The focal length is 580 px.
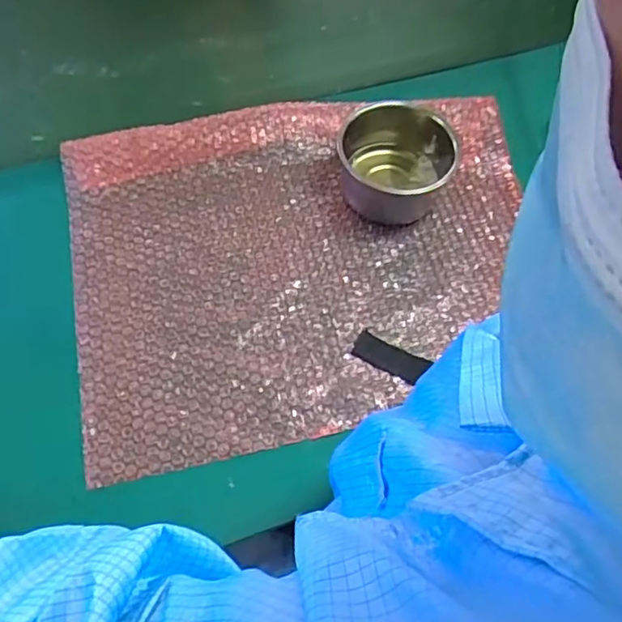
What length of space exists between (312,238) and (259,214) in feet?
0.215

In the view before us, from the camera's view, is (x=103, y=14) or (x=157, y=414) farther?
(x=103, y=14)

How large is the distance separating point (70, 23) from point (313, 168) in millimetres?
516

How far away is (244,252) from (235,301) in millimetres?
60

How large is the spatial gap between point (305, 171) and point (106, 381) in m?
0.311

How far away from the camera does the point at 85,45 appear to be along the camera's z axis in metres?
0.917

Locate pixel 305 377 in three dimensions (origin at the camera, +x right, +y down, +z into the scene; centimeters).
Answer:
(-0.5, 6.2, 54.4)

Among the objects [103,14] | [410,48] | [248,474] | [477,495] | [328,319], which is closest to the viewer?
[477,495]

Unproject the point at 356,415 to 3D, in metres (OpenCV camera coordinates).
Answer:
(0.041, 0.095, 0.526)

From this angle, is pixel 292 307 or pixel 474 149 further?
pixel 474 149

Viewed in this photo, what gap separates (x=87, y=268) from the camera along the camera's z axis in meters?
0.588

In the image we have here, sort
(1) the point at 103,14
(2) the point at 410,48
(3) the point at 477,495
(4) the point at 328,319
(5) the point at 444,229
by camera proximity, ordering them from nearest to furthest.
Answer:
(3) the point at 477,495, (4) the point at 328,319, (5) the point at 444,229, (2) the point at 410,48, (1) the point at 103,14

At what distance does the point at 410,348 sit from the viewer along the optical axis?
0.569m

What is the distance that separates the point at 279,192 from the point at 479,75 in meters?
0.328

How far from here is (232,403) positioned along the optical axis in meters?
0.527

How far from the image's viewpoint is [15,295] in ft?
2.330

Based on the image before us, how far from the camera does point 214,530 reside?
0.488 metres

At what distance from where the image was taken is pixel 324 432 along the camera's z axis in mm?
520

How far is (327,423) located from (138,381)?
17.7cm

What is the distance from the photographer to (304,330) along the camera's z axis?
56.7cm

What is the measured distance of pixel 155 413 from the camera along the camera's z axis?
0.520 m

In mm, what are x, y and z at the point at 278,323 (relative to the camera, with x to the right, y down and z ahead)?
(-32, 12, 569)

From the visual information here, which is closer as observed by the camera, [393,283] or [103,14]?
[393,283]
